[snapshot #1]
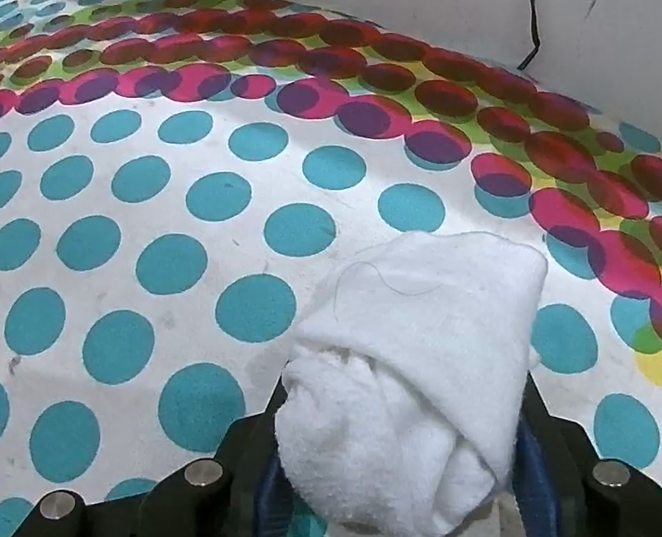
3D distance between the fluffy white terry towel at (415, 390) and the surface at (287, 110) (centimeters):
15.9
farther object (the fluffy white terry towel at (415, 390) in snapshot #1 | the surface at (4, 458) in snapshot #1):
surface at (4, 458) in snapshot #1
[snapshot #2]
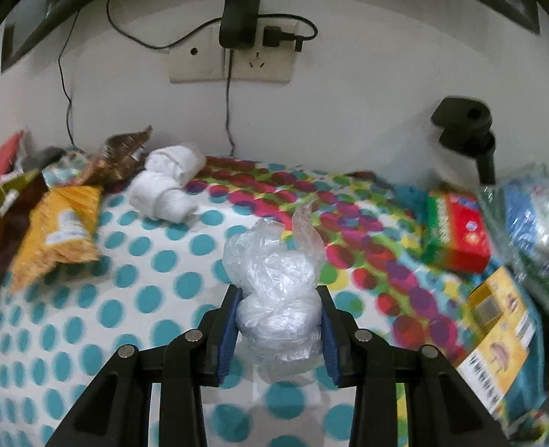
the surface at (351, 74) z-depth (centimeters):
22.9
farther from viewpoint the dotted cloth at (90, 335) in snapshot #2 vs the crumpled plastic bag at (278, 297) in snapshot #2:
dotted cloth
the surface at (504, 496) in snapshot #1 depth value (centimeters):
11.6
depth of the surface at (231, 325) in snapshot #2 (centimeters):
8.6
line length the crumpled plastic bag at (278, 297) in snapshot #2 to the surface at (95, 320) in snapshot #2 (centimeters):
14.9
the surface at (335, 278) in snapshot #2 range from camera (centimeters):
17.8
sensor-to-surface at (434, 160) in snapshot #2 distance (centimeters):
27.1
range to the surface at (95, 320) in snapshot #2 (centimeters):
12.6
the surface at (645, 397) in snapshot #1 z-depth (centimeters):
13.1
